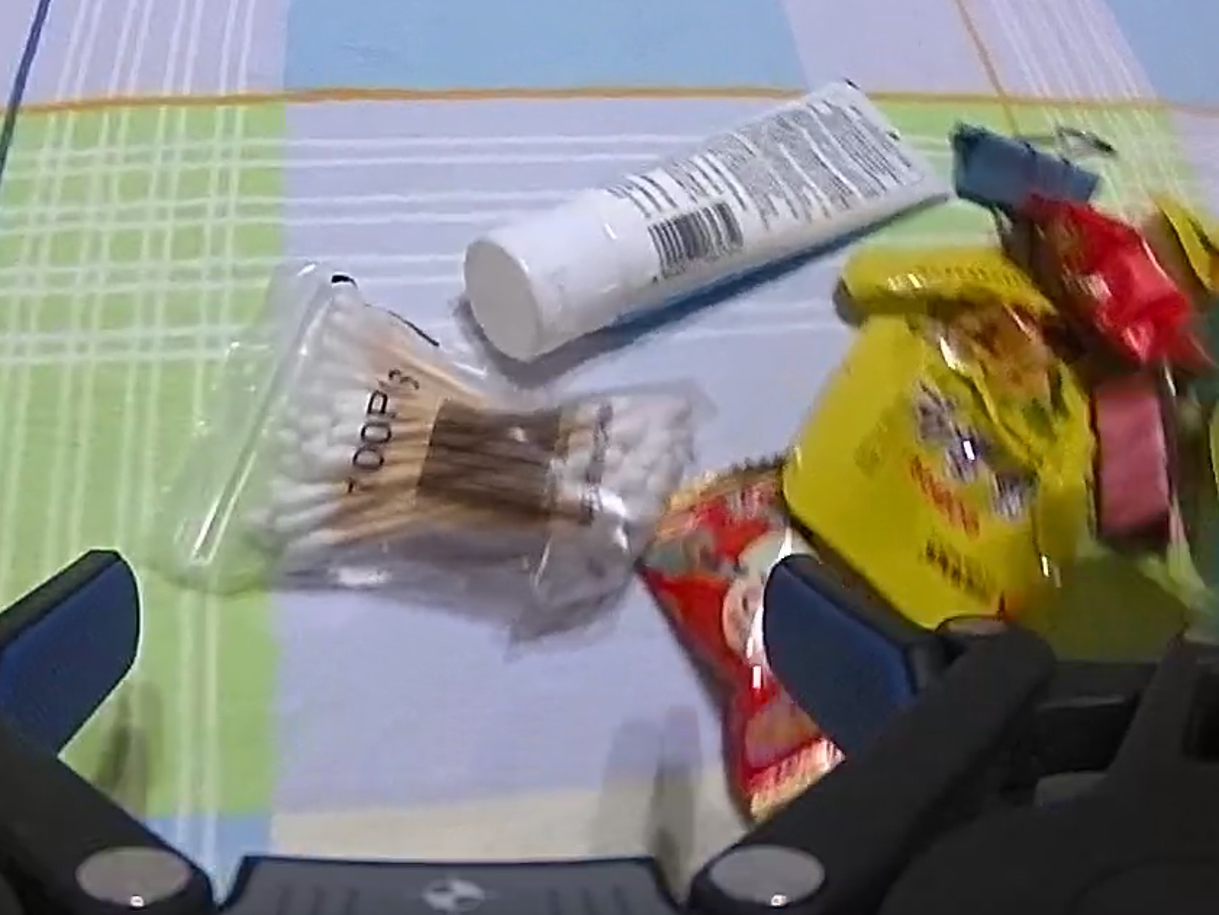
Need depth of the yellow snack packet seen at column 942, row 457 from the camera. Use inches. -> 8.7 in.
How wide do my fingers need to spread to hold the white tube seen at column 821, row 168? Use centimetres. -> 2.9 cm.
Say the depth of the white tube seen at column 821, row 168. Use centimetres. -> 26.4 cm.
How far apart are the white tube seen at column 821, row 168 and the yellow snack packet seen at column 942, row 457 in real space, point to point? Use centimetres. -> 8.2 cm.
